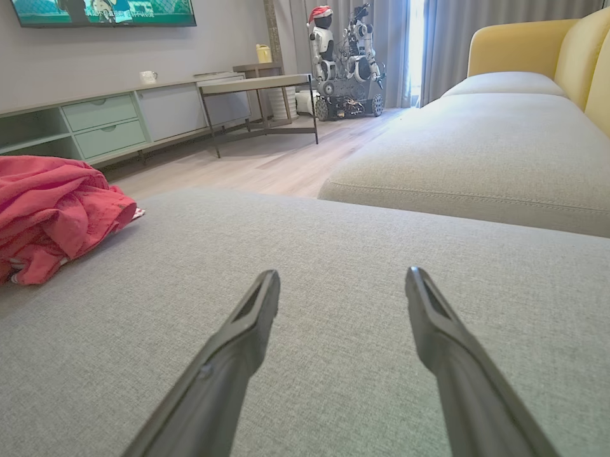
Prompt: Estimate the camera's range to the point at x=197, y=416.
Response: 6.0 centimetres

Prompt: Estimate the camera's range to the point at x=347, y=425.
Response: 13.7 centimetres

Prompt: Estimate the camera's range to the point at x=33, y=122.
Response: 190.2 centimetres

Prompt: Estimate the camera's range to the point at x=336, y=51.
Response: 341.5 centimetres

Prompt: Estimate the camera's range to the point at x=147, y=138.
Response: 222.3 centimetres

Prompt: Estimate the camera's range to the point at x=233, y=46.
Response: 310.3 centimetres

